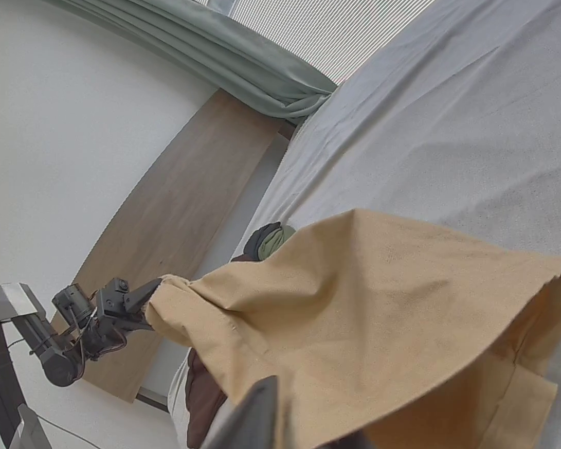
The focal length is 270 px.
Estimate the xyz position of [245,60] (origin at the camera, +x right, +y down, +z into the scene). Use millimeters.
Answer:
(-169, -781, 1157)

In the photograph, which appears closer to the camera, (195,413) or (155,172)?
(195,413)

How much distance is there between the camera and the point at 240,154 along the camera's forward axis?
1.25m

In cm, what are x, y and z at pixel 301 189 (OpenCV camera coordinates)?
(5.7, -9.6, 72.3)

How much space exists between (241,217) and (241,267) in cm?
89.1

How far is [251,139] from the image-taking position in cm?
129.4

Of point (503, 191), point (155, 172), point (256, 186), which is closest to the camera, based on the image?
point (503, 191)

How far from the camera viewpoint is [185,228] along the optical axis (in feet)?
3.39

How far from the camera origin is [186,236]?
1.03 m

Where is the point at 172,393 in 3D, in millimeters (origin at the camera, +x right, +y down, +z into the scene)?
(-365, 554, 747)

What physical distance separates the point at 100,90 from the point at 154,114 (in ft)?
1.04

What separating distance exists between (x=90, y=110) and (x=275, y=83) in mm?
890

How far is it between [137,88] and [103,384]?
1.32 m

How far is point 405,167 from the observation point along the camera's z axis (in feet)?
1.13

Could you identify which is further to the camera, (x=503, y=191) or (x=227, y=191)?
(x=227, y=191)

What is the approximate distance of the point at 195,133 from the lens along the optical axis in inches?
46.51

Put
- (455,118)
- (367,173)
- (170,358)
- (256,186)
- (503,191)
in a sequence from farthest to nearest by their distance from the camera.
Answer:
(256,186) > (170,358) > (367,173) > (455,118) > (503,191)

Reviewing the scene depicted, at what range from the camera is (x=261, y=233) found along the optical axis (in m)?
0.64

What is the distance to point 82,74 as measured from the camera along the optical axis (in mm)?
1073

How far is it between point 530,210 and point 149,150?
1283 mm

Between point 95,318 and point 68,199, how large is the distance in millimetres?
845

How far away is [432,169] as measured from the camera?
29.2 centimetres

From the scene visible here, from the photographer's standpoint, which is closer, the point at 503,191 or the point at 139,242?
the point at 503,191
